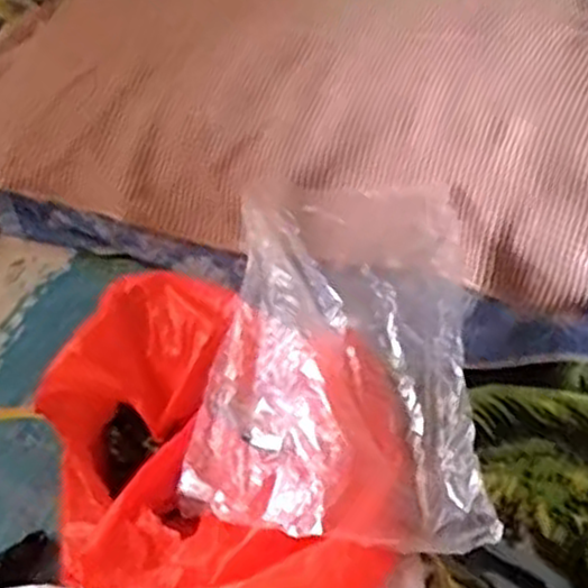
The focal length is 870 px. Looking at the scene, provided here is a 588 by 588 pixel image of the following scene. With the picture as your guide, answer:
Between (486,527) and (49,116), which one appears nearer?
(486,527)

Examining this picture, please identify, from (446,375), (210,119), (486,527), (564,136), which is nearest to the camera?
(486,527)

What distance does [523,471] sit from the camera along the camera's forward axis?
682mm

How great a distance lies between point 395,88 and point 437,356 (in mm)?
262

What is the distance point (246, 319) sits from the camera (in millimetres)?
647

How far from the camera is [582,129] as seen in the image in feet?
2.283

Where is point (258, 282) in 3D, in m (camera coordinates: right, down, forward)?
(-0.027, -0.009, 0.662)

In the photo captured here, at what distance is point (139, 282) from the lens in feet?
2.291

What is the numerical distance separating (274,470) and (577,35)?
482 mm

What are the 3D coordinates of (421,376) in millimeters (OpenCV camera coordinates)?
(90, 58, 613)

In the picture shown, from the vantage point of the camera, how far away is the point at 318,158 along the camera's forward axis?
2.534 feet

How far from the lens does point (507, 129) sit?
70.4 centimetres

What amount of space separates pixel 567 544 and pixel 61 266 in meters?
0.526

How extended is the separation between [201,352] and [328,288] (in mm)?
115

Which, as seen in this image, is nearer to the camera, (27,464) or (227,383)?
(227,383)

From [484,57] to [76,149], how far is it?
0.384 meters

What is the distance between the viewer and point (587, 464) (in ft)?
2.210

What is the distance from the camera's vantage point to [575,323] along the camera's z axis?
72.2 cm

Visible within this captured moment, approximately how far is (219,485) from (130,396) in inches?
5.26

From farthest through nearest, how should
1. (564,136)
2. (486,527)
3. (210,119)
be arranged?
1. (210,119)
2. (564,136)
3. (486,527)

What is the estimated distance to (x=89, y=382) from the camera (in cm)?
68.3

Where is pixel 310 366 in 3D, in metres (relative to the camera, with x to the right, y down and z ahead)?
(0.011, 0.050, 0.603)

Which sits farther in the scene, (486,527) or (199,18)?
(199,18)
